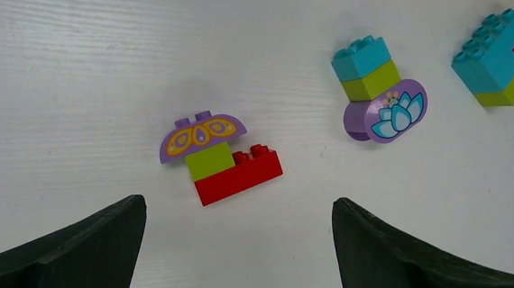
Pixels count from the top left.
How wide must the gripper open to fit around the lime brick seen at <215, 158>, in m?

approx. 0.017 meters

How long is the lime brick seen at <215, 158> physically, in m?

approx. 0.031 meters

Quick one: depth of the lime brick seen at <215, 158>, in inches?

approx. 9.6 inches

